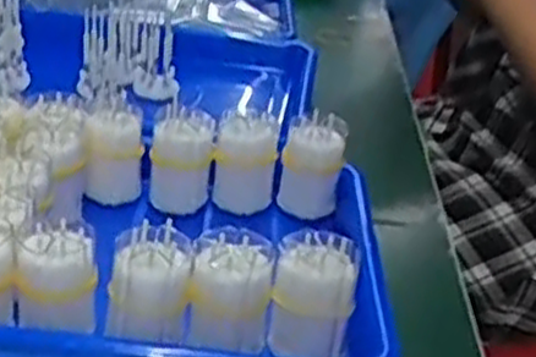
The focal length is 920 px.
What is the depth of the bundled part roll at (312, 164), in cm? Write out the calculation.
Opposite edges: (318, 110), (295, 217)
True size ≈ 7.4 cm
Apparent size = √((318 - 295)² + (217 - 110)²) = 109 px
Depth = focal length · true size / apparent size = 920 · 7.4 / 109 = 62.5 cm
